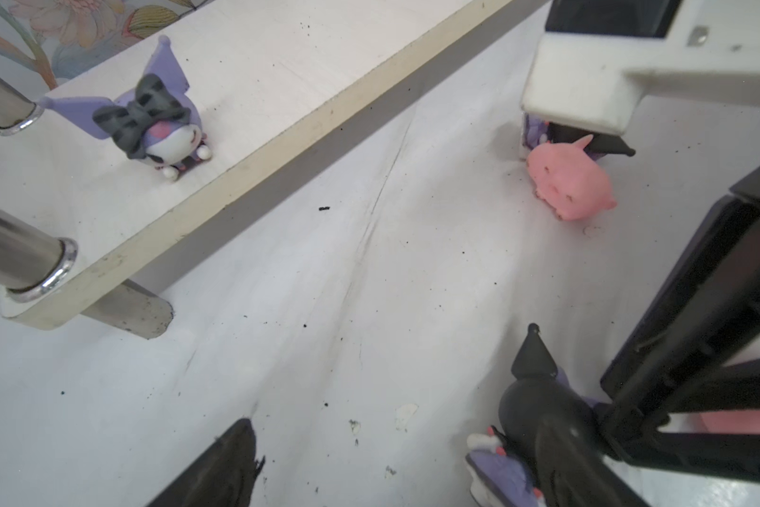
Prompt: If a right-to-left scan line sweeps across the photo, does it pass the gripper after or before the black-headed purple figurine?
Response: Before

Prompt: If the photo were flipped vertically, which side would the pink pig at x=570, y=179 be on, left or right?
Response: Right

Prompt: If the camera pans steadily, which direction, right or left, makes the pink pig drop out of view soonest?
Response: Left

Prompt: Would a gripper entering from the left border of the photo reach the black-headed purple figurine sooner than one entering from the right border?
Response: Yes

